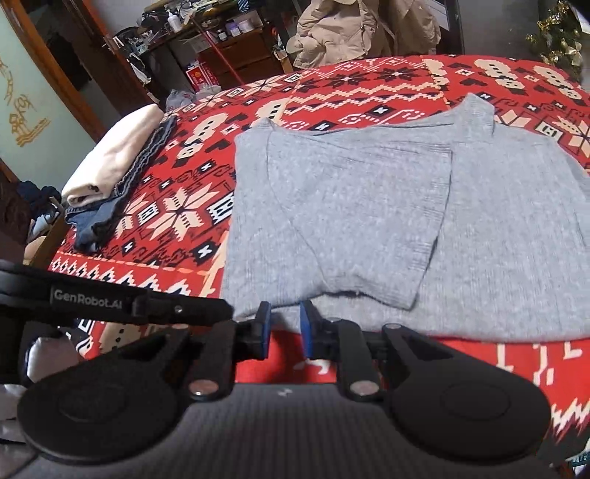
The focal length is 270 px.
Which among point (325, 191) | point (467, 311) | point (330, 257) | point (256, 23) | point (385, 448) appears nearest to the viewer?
point (385, 448)

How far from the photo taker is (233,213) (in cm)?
24.8

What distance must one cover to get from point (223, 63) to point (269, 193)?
176.4 centimetres

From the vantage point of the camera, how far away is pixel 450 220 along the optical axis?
0.165 meters

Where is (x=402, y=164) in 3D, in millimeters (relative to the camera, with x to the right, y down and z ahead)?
(98, -64, 206)

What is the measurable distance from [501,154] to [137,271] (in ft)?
1.247

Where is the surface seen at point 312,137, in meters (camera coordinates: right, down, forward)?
(0.029, -0.106, 0.266)

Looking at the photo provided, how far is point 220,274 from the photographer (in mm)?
226

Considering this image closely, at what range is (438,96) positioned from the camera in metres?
0.270

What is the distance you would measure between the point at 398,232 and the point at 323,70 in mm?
395

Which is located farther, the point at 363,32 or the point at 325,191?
the point at 363,32

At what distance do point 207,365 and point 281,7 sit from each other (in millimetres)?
1885

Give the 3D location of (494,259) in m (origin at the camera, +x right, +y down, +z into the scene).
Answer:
(0.135, 0.012, 0.137)

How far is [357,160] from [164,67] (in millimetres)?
2595

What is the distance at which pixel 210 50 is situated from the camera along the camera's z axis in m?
1.449

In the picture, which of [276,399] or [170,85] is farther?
[170,85]

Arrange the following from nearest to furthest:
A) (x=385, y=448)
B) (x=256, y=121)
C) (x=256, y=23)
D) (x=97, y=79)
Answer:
(x=385, y=448), (x=256, y=121), (x=256, y=23), (x=97, y=79)

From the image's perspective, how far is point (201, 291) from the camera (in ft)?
0.728

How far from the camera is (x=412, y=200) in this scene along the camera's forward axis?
0.186 metres

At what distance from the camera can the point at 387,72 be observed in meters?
0.350

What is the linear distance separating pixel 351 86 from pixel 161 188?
1.038 ft

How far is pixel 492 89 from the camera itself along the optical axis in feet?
0.807
